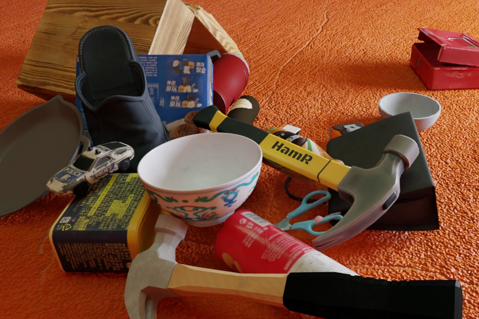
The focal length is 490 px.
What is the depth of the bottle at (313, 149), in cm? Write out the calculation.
Opposite edges: (267, 131), (344, 163)
True span ≈ 11.5 cm
Apparent span = √((344 - 267)² + (163 - 131)²) = 83 px
Depth = focal length · true span / apparent span = 490 · 11.5 / 83 = 67.9 cm
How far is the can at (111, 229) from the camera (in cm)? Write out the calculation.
Opposite edges: (49, 233), (154, 233)
True span ≈ 13.0 cm
Apparent span = 154 - 49 = 105 px
Depth = focal length · true span / apparent span = 490 · 13.0 / 105 = 60.7 cm
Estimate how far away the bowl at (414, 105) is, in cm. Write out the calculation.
Opposite edges: (380, 99), (437, 119)
True span ≈ 10.7 cm
Apparent span = √((437 - 380)² + (119 - 99)²) = 60 px
Depth = focal length · true span / apparent span = 490 · 10.7 / 60 = 87.4 cm
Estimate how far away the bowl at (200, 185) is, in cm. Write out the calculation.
Opposite edges: (137, 173), (260, 173)
True span ≈ 14.6 cm
Apparent span = 260 - 137 = 123 px
Depth = focal length · true span / apparent span = 490 · 14.6 / 123 = 58.2 cm
